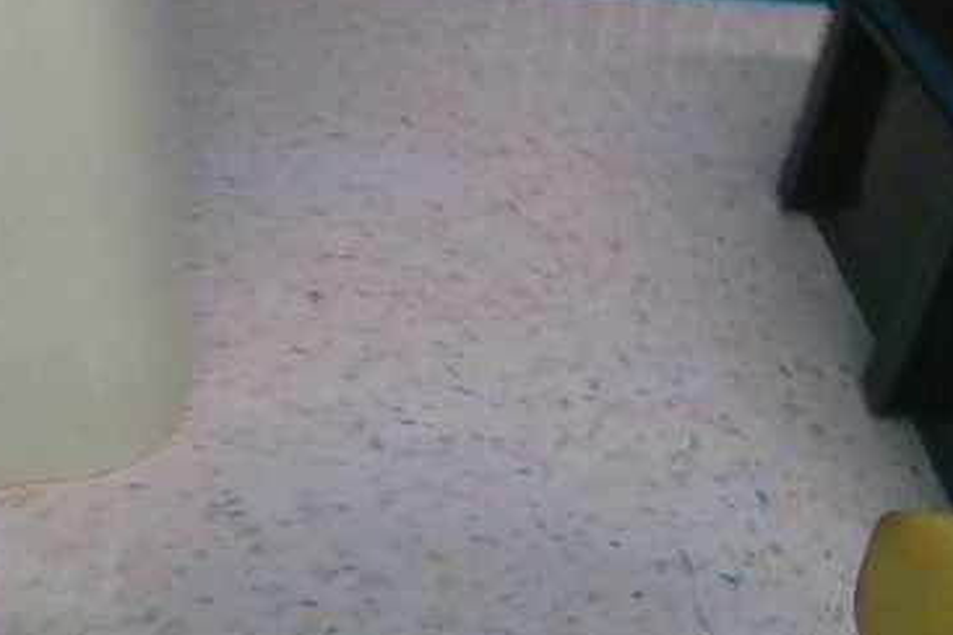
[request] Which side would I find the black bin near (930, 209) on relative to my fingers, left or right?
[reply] right
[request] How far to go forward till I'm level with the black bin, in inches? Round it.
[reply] 6 inches
